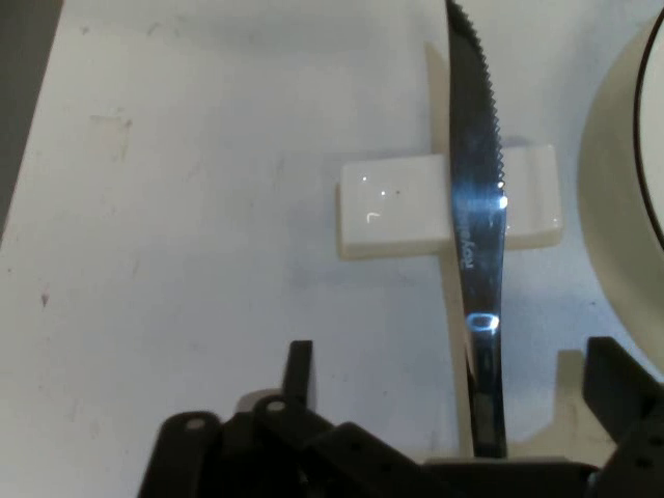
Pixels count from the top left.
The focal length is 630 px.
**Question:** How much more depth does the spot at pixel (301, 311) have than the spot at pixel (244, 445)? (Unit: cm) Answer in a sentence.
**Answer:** Depth-wise, the spot at pixel (301, 311) exceeds the spot at pixel (244, 445) by 10.8 cm.

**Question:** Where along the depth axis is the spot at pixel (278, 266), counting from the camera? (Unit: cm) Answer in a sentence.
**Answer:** The depth at the spot at pixel (278, 266) is 23.7 cm.

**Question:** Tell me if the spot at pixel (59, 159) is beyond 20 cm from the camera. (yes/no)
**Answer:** Yes

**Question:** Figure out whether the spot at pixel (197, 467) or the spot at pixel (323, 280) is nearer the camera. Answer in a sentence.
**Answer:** Comparing how far the spot at pixel (323, 280) and the spot at pixel (197, 467) are from the camera, the nearer is the spot at pixel (197, 467).

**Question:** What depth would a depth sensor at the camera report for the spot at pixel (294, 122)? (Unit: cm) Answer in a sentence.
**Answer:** Measured from the camera, the spot at pixel (294, 122) is 25.0 cm away.

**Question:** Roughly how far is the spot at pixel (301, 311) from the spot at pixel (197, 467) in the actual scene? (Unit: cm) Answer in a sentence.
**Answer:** The estimated distance from the spot at pixel (197, 467) to the spot at pixel (301, 311) is 12.6 cm.

